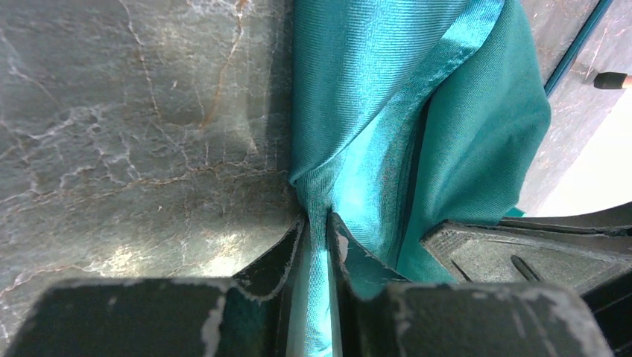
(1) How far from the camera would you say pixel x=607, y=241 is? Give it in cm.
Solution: 12.8 centimetres
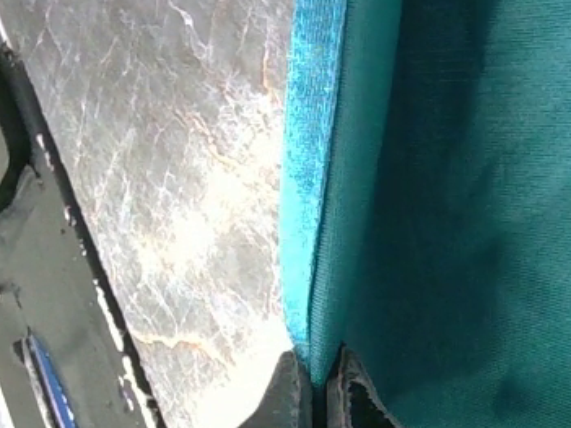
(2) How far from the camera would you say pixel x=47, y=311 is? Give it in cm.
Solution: 30.5 centimetres
